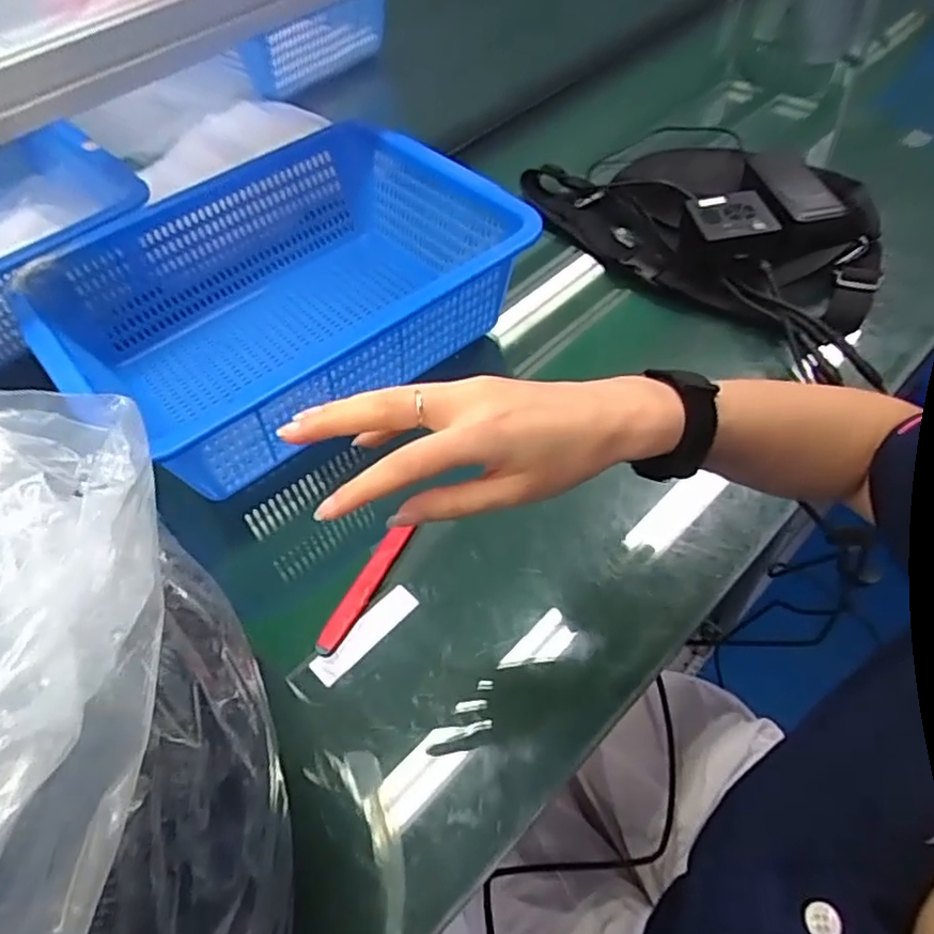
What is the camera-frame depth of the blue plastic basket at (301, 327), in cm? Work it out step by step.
Edges: (60, 392), (438, 154)
Real size across the line of sight ~ 41.6 cm
Apparent size = sqrt((438 - 60)**2 + (392 - 154)**2) = 447 px
Focal length ~ 680 px
Depth = focal length * real size / apparent size = 680 * 41.6 / 447 = 63.3 cm
